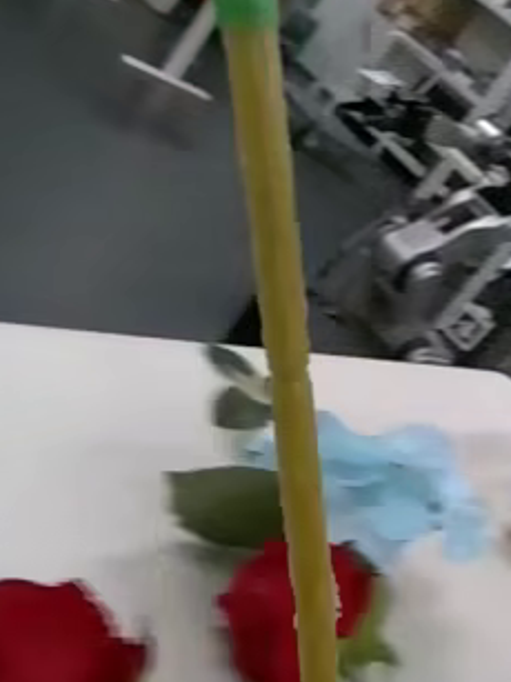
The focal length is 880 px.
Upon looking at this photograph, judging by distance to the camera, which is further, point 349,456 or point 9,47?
point 9,47

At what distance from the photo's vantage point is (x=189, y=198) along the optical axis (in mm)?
3453

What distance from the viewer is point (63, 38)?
4.14 metres

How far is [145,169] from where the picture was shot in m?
3.41

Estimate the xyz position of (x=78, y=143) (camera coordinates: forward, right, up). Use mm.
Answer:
(3198, -625, 707)

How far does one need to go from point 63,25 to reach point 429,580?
4.20m

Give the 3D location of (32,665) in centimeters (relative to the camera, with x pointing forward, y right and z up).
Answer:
(28.2, -7.1, -10.4)

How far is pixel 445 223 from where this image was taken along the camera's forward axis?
2275 millimetres

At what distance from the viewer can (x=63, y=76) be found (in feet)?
12.12

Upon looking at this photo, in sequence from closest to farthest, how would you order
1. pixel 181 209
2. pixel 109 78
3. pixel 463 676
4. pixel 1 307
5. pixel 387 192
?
pixel 463 676 < pixel 1 307 < pixel 181 209 < pixel 109 78 < pixel 387 192

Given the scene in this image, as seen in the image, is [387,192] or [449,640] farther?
[387,192]

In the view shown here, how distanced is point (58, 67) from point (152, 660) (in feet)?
12.06

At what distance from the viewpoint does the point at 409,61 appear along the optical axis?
6737 mm

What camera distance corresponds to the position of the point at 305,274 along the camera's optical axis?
350.8cm

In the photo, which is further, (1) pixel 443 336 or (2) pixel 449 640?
(1) pixel 443 336

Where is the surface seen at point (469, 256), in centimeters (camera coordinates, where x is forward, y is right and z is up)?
(227.4, 56.7, 22.3)

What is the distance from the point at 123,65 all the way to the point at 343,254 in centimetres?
156.7

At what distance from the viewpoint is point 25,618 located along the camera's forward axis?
0.29m

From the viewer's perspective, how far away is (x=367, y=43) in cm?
687.1

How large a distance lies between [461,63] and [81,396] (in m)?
6.58

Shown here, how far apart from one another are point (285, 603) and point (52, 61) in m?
3.72

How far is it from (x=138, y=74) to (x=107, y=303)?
7.960 ft

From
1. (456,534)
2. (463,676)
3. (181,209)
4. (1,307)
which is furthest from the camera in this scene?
(181,209)
